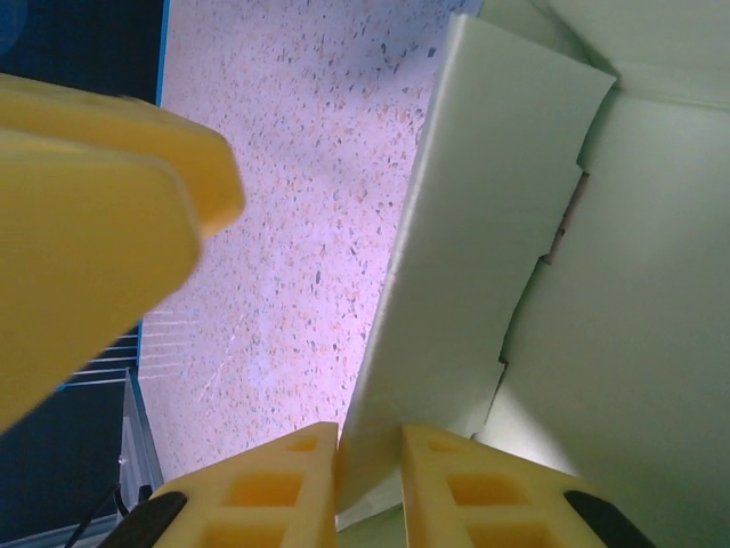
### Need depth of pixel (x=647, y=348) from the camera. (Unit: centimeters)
8.0 centimeters or so.

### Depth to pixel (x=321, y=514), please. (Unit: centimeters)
Pixel (x=321, y=514) sits about 6.0 centimeters away.

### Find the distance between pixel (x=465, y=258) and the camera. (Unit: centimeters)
Pixel (x=465, y=258) sits about 8.0 centimeters away.

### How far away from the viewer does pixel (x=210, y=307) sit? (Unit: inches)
The depth is 12.1 inches.

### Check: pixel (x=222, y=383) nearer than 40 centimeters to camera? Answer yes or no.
Yes.

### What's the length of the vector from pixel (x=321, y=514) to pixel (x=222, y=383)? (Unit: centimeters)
Around 23.8 centimeters.

